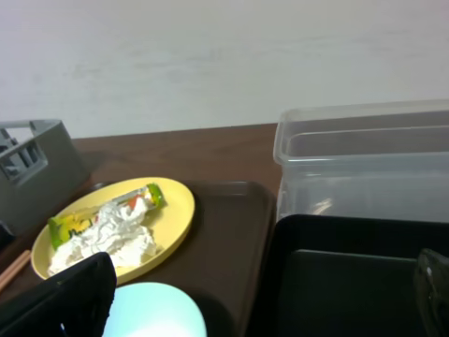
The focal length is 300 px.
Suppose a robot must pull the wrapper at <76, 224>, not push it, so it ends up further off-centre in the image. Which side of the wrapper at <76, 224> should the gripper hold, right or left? left
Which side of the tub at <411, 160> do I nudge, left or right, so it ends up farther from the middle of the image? left
